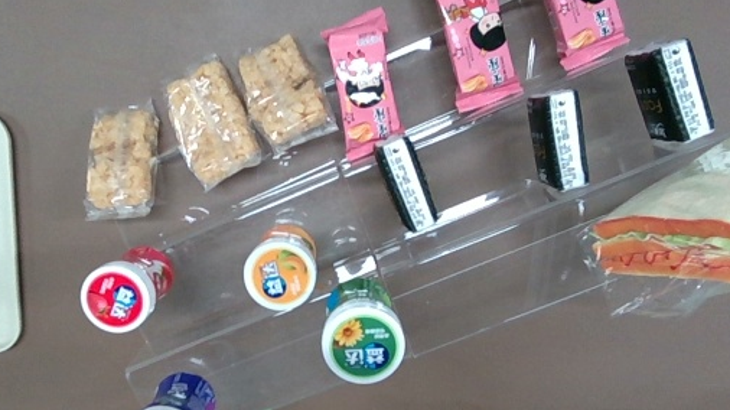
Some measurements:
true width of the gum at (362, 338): 5.2 cm
